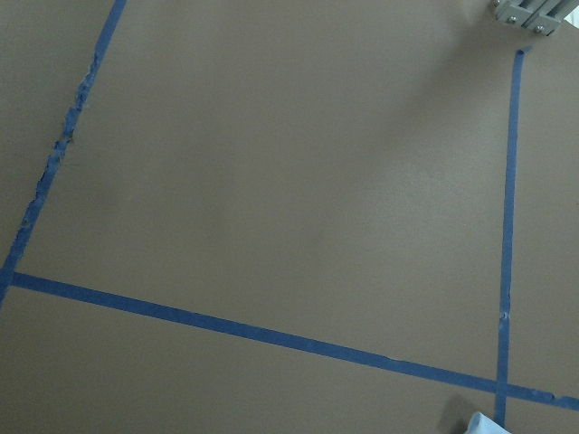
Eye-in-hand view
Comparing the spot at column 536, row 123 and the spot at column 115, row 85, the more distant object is the spot at column 536, row 123.
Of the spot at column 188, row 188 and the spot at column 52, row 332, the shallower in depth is the spot at column 52, row 332.
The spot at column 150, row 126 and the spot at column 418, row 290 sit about 27 centimeters from each other.
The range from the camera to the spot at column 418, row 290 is 36 centimeters.
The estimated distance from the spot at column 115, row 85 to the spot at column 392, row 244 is 28 centimeters.
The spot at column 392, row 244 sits 36 centimeters from the camera.
